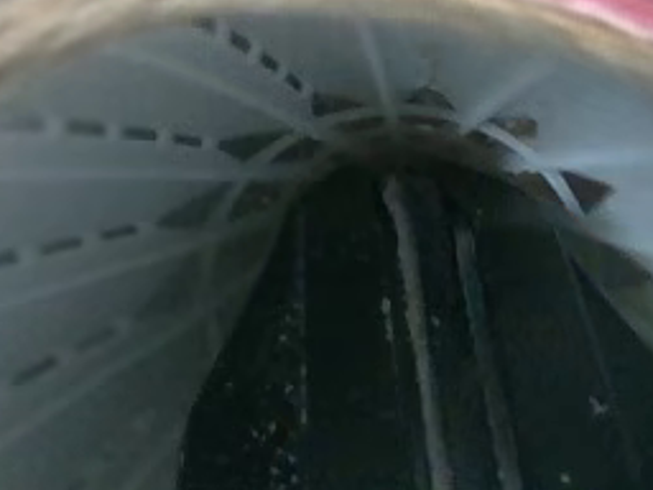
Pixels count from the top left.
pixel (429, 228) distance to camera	0.077 m
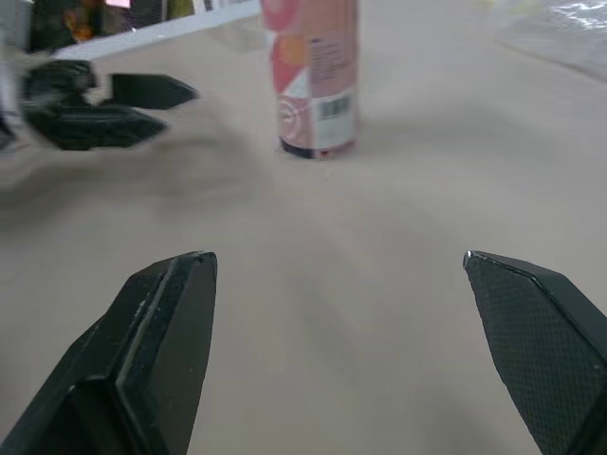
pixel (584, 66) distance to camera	0.340 m
